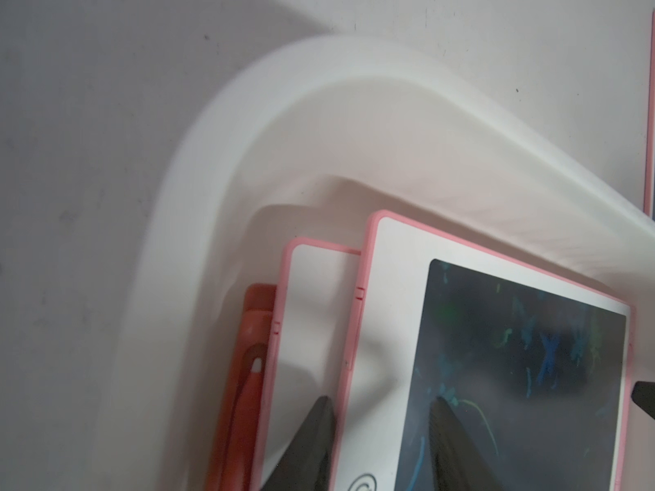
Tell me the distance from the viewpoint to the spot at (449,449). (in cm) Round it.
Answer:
7cm.
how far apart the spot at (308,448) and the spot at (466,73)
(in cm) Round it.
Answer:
21cm.
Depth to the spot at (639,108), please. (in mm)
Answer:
297mm.
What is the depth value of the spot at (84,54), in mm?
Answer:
98mm.
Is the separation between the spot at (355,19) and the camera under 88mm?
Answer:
Nope.
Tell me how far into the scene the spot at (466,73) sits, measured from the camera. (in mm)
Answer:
170mm.
